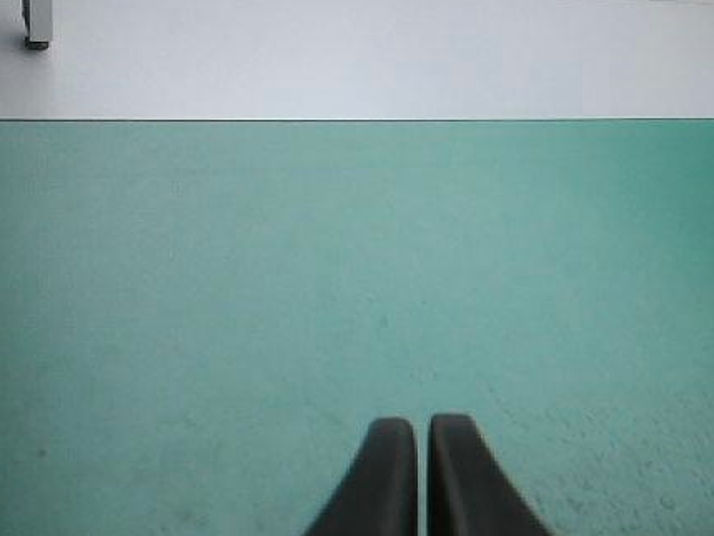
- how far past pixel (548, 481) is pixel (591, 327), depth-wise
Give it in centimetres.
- 9.8 centimetres
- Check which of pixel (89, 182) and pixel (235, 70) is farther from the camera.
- Pixel (235, 70)
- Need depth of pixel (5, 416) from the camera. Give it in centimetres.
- 41.4 centimetres
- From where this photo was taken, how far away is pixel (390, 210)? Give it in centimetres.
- 59.6 centimetres
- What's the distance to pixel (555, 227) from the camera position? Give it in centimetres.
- 63.3 centimetres
